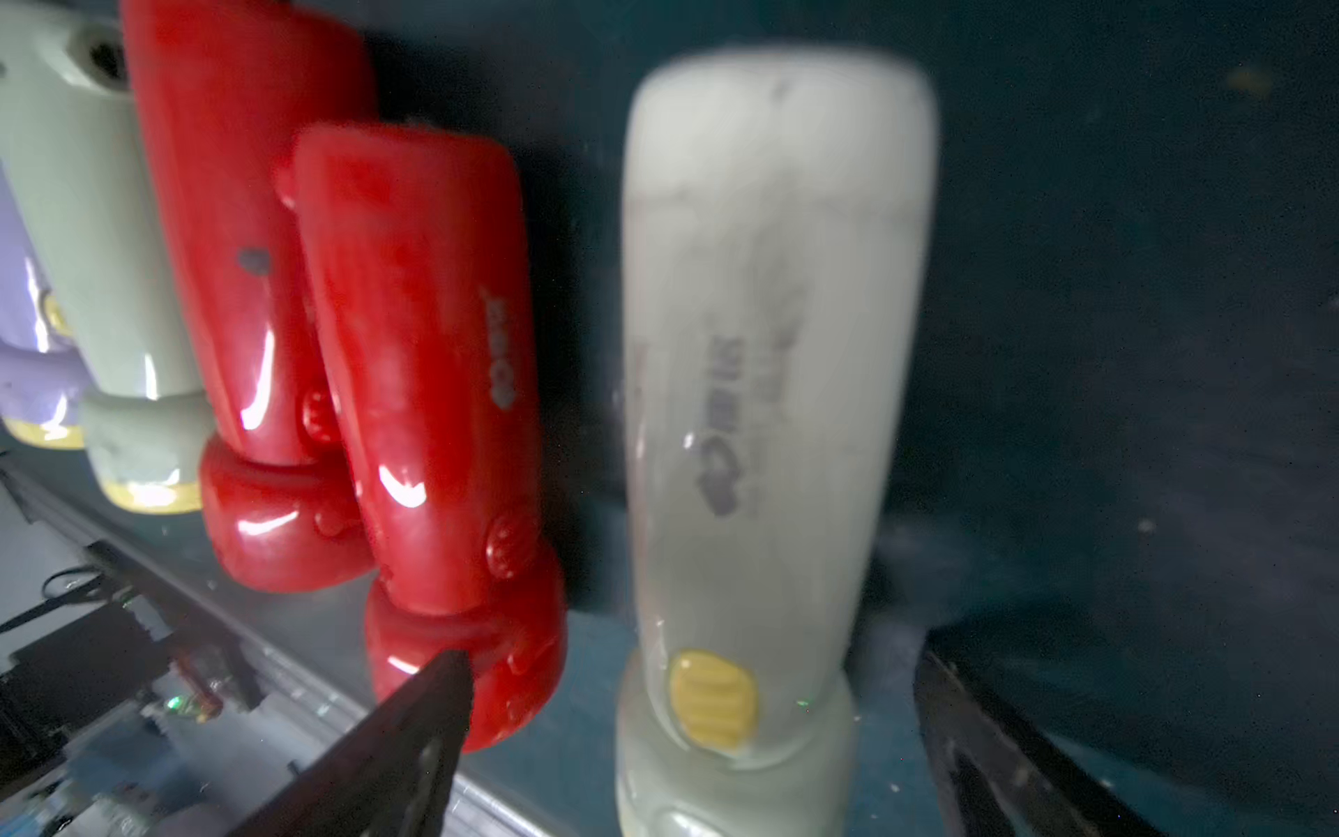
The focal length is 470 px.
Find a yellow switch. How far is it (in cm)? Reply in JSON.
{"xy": [713, 690], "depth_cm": 7.7}
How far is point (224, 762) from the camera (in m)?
0.478
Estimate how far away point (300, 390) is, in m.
0.105
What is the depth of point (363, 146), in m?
0.073
